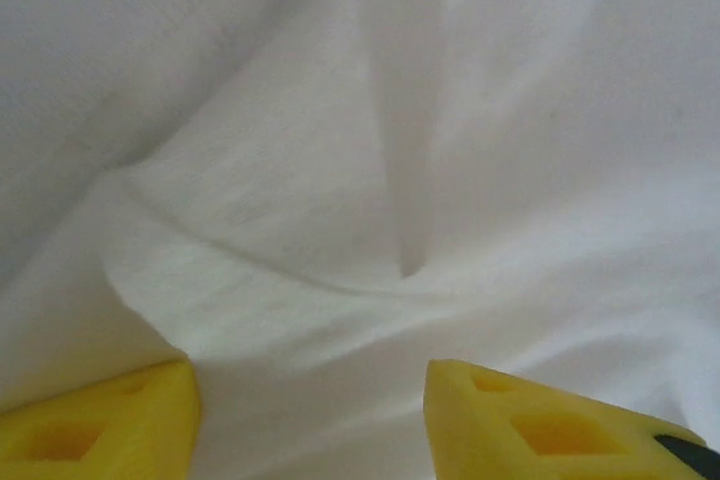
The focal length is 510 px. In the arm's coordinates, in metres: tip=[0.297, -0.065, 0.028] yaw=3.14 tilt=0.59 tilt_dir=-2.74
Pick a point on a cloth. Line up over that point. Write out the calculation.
Cloth: at (563, 113)
Going straight down, the gripper lands at: (277, 359)
Gap right in the picture ≈ 0.083 m
Gap up in the picture ≈ 0.045 m
Picture right, in the arm's axes = (cos(yaw), sin(yaw)) = (cos(3.14), sin(3.14)) = (-1.000, 0.002)
Picture up, in the arm's axes = (-sin(yaw), cos(yaw)) = (-0.002, -1.000)
Move = gap right · picture right + gap up · picture up = 0.083 · (-1.000, 0.002) + 0.045 · (-0.002, -1.000) = (-0.083, -0.045) m
Target = tip + move = (0.297, -0.065) + (-0.083, -0.045) = (0.214, -0.110) m
Distance to move = √((-0.083)² + (-0.045)²) = 0.094 m
Lined up before the move (within 0.02 m)? 0.094 ≥ 0.02, so no
